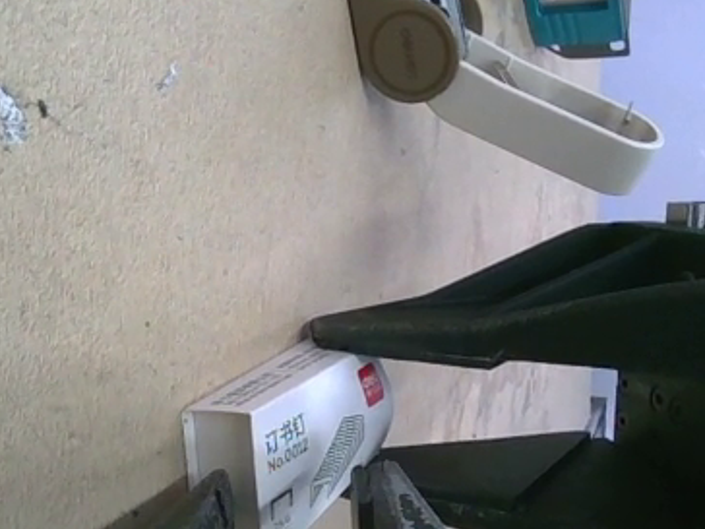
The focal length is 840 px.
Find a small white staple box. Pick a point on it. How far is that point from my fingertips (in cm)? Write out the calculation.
Where the fingertips would meet: pixel (305, 480), depth ≈ 14.8 cm
Small white staple box: pixel (293, 423), depth ≈ 15.5 cm
Ahead = object depth − fingertip depth = 15.5 − 14.8 = 0.7 cm
Right of the fingertips ≈ -0.3 cm
Down from the fingertips ≈ -0.9 cm
Straight-line distance = √(ahead² + right² + down²) = √(0.7² + (-0.3)² + (-0.9)²) = 1.2 cm
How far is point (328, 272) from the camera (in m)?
0.200
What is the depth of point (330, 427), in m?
0.168
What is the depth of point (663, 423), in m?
0.191
